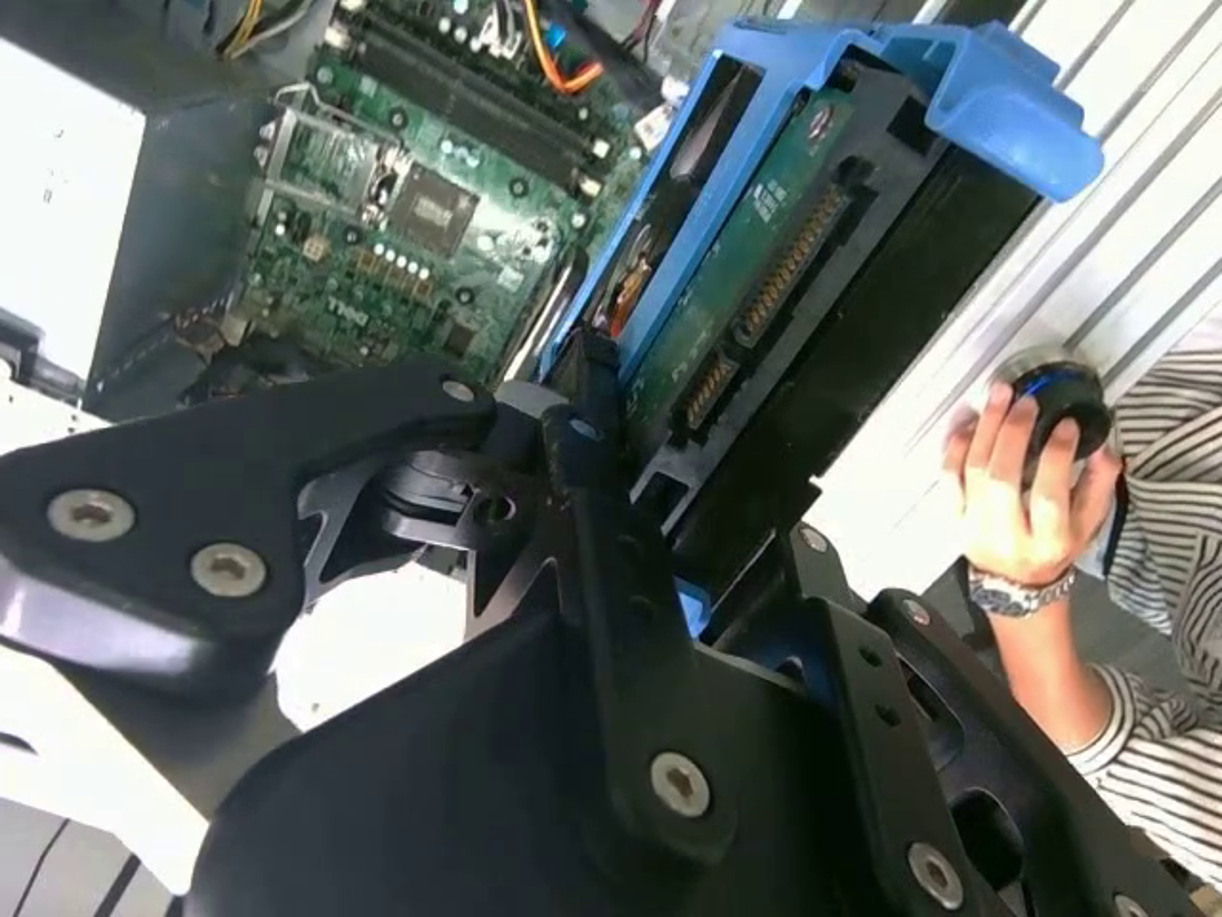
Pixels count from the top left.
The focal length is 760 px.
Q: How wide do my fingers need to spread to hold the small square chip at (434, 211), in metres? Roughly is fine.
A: 0.04 m
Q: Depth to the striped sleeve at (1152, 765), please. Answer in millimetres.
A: 622 mm
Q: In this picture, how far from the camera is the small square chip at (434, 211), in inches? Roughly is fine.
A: 17 in
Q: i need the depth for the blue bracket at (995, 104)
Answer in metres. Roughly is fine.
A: 0.09 m
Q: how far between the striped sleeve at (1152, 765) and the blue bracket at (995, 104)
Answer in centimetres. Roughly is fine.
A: 73 cm
